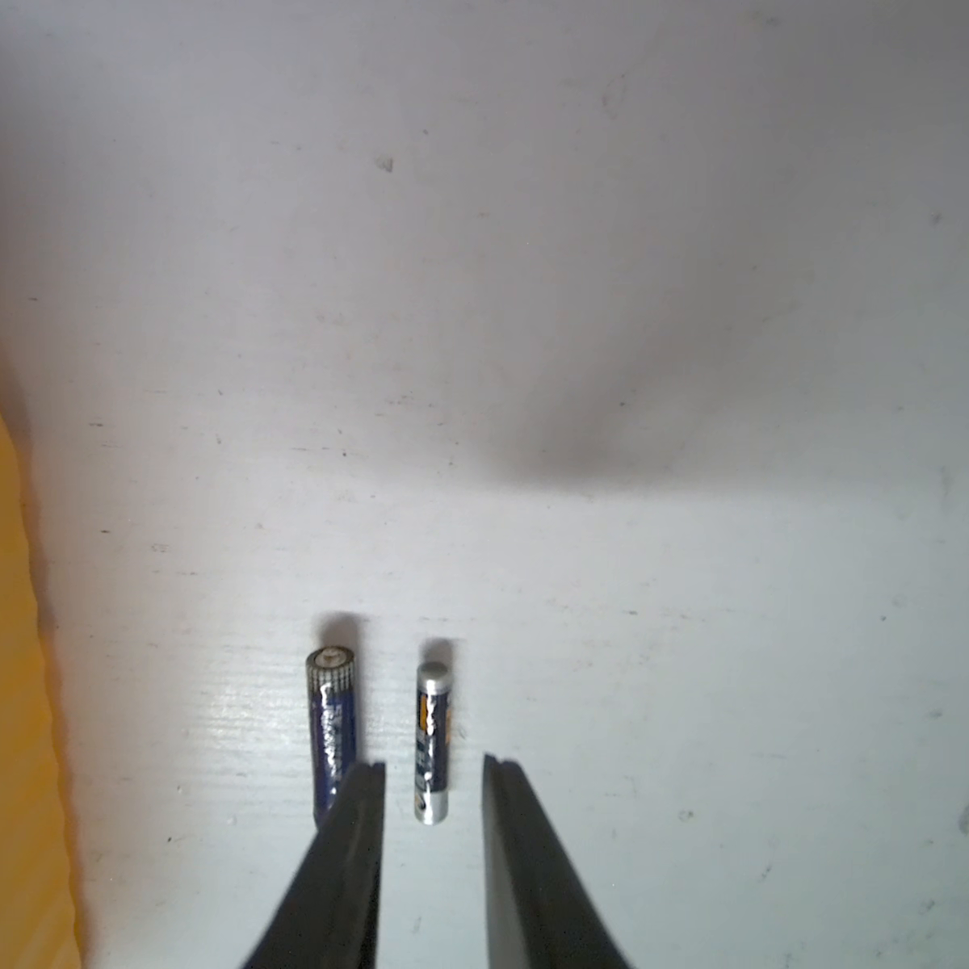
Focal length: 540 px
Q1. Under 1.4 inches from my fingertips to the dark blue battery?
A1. No

